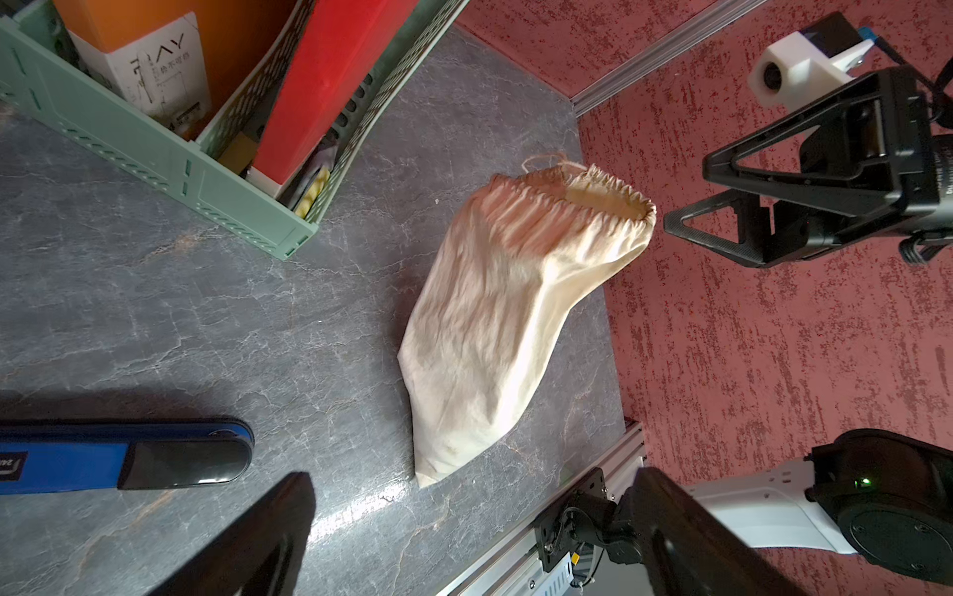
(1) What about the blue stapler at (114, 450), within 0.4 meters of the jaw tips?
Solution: Yes
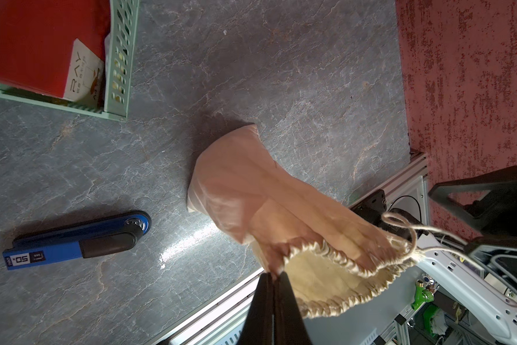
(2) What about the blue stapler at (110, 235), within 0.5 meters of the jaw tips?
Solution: Yes
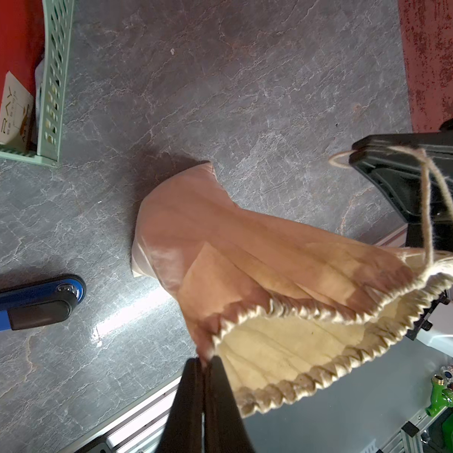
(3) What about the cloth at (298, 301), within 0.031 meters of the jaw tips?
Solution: No
